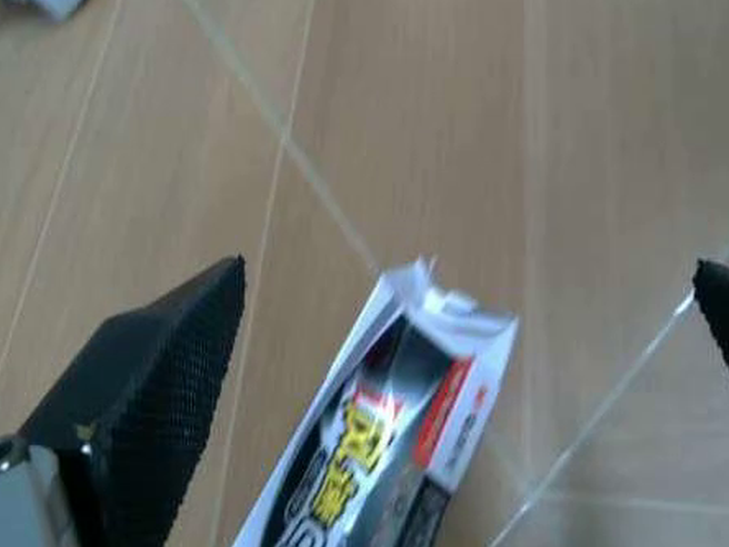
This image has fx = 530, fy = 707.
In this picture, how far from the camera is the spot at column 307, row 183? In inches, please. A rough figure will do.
12 inches

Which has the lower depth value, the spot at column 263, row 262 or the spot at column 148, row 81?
the spot at column 263, row 262

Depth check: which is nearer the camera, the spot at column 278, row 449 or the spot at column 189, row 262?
the spot at column 278, row 449

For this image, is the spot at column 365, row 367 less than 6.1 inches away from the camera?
no

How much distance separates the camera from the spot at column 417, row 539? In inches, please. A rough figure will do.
9 inches

